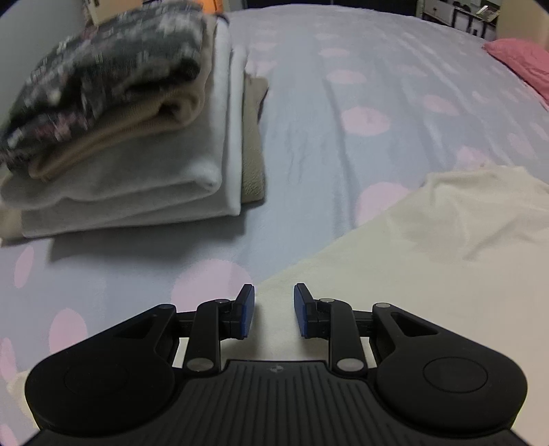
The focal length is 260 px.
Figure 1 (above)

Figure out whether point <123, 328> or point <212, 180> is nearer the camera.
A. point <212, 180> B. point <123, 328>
B
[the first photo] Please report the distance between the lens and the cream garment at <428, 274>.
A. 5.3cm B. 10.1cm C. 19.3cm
C
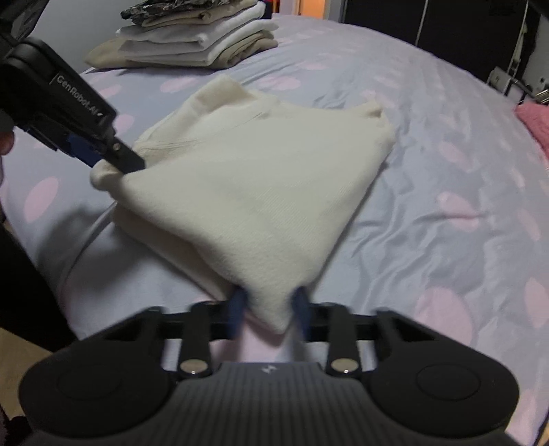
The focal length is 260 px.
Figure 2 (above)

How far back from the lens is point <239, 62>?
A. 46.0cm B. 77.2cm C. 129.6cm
A
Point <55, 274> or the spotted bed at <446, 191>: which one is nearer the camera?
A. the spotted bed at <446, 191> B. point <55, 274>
B
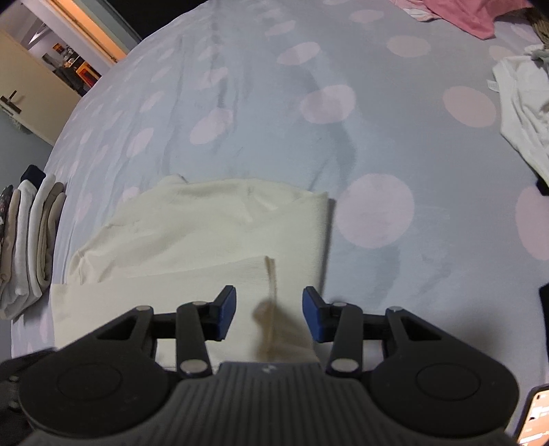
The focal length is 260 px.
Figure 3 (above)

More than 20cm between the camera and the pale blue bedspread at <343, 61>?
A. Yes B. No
A
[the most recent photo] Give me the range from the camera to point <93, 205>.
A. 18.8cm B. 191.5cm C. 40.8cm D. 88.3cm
C
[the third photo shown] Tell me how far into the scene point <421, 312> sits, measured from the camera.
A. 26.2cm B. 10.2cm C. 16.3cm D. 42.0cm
C
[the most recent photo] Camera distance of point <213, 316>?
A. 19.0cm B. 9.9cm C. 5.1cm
B
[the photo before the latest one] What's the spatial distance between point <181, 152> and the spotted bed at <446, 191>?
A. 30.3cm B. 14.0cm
A
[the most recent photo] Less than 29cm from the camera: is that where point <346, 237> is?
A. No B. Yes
B
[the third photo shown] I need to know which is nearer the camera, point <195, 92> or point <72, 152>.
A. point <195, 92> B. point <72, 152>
A
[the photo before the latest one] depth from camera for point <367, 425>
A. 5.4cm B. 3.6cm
B
